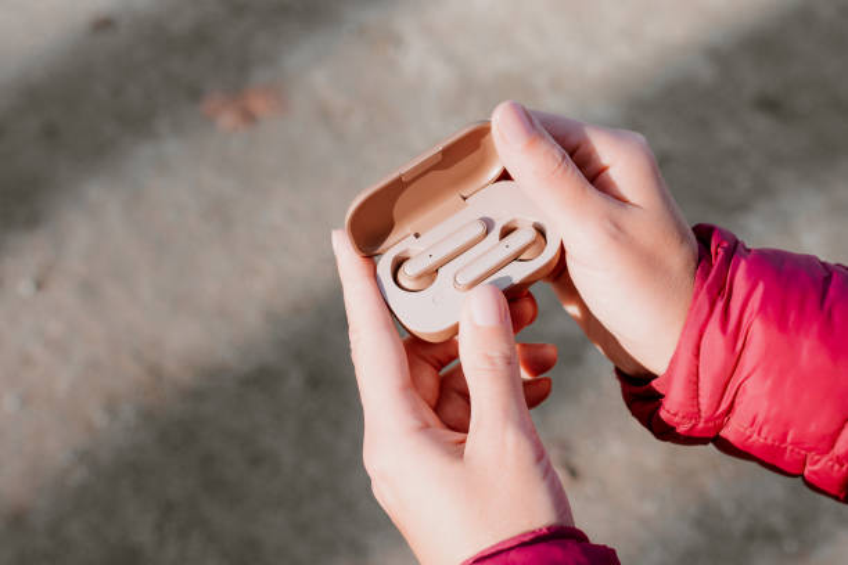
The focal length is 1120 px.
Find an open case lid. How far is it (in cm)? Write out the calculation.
Location: (424, 190)
Endpoints: (351, 240), (493, 143)
Span in the image = √((493 − 351)² + (240 − 143)²) = 172 px
Physical span ≈ 6.2 cm
Distance from the camera = focal length × physical span ÷ span in the image = 1120 × 6.2 ÷ 172 = 40.4 cm
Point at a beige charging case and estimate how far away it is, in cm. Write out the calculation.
Location: (449, 233)
Endpoints: (377, 274), (521, 191)
Span in the image = √((521 − 377)² + (274 − 191)²) = 166 px
Physical span ≈ 5.9 cm
Distance from the camera = focal length × physical span ÷ span in the image = 1120 × 5.9 ÷ 166 = 39.8 cm
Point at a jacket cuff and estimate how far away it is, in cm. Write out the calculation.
Location: (682, 369)
Endpoints: (660, 438), (721, 230)
Span in the image = √((721 − 660)² + (438 − 230)²) = 217 px
Physical span ≈ 7.6 cm
Distance from the camera = focal length × physical span ÷ span in the image = 1120 × 7.6 ÷ 217 = 39.2 cm
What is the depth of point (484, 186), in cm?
41.0
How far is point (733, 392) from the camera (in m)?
0.386
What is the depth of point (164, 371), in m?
0.527
